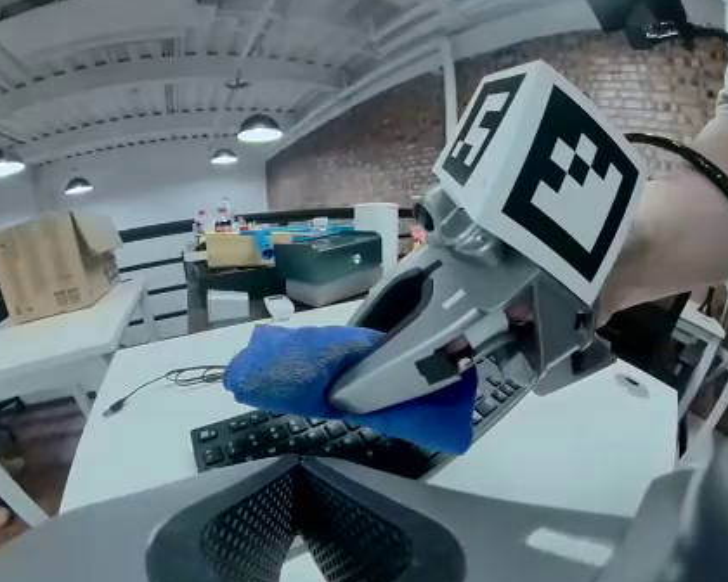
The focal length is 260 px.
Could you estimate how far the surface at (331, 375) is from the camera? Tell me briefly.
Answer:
It's 0.141 metres away.
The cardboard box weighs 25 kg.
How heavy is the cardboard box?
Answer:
The cardboard box weighs 25 kg.
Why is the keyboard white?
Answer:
It isn't; the keyboard is black.
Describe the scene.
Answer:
A gripper with a black-and-white marker cube mounted on it holds a cloth over a black keyboard on a white desk. Another gripper's jaws are at the bottom edge of the view. Behind are a cardboard box on a table, a cluttered surface with boxes and bottles, a brick wall and hanging lamps.
